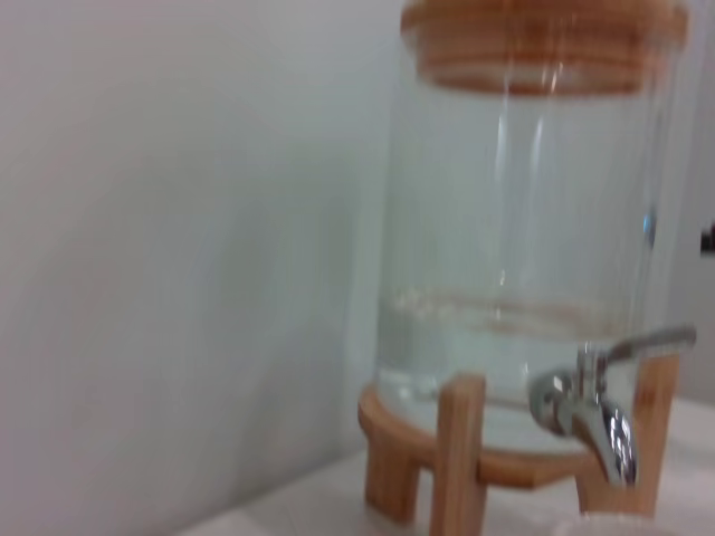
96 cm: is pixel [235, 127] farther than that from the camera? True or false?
false

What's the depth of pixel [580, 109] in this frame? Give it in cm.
Approximately 33.0 cm.

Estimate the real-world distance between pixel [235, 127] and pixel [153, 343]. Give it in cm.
About 13.8 cm.

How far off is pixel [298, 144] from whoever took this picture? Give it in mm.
It's about 459 mm away.

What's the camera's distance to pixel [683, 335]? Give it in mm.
311 mm, roughly.

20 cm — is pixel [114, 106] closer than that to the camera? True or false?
false

